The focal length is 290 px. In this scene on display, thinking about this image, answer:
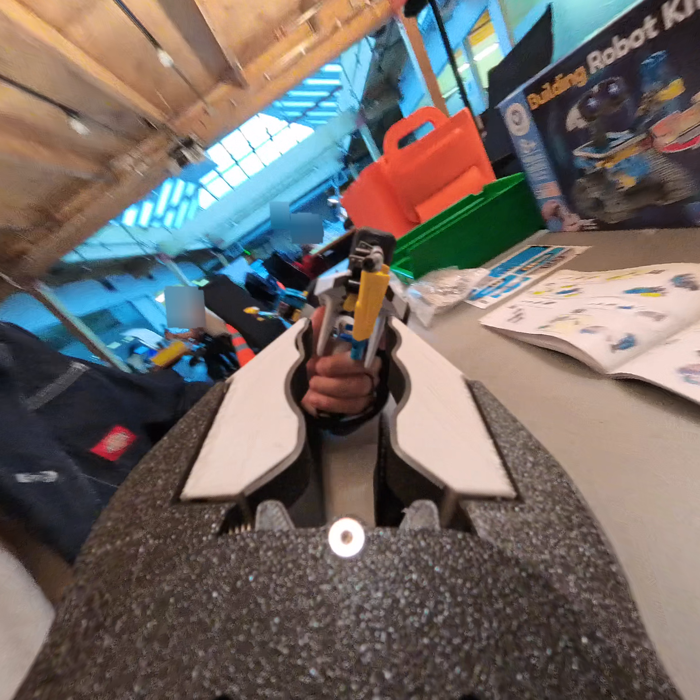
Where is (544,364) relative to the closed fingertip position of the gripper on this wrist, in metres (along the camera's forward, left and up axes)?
(0.126, -0.186, -0.029)

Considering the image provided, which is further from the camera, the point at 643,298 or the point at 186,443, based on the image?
the point at 643,298

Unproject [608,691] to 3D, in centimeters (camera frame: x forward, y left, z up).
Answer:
(3.7, -3.2, -4.3)

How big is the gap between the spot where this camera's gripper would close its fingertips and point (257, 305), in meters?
1.499

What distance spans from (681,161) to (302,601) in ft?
1.582

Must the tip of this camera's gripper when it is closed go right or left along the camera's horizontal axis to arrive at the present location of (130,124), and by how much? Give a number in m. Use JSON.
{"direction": "left", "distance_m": 2.929}

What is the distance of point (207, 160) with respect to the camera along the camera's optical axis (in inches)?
164.84

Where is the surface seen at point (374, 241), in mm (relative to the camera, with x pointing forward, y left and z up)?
(306, -26, 112)

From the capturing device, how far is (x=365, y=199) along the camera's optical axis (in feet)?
2.668

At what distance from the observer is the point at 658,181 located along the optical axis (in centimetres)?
32.4

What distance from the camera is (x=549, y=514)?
0.192 ft

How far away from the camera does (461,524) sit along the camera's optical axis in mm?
61

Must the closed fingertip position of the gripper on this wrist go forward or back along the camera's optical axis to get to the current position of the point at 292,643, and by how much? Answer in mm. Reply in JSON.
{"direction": "back", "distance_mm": 112}

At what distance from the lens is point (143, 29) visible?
2847 millimetres

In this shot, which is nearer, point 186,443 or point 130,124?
point 186,443

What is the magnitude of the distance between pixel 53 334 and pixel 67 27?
4337mm

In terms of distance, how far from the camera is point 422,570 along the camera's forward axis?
4.7cm

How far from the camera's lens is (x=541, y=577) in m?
0.047

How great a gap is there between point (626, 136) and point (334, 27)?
562.4 centimetres

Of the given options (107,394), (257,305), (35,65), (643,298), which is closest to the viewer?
(643,298)

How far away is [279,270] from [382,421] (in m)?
3.218

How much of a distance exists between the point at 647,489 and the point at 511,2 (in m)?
6.813

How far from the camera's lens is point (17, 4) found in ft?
7.245

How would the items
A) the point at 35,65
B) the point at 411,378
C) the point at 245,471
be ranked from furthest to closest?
the point at 35,65 → the point at 411,378 → the point at 245,471

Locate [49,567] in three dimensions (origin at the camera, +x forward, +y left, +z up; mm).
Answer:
(208, 214, -154)

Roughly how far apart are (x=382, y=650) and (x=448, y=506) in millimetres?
30

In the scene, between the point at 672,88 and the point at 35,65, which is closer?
the point at 672,88
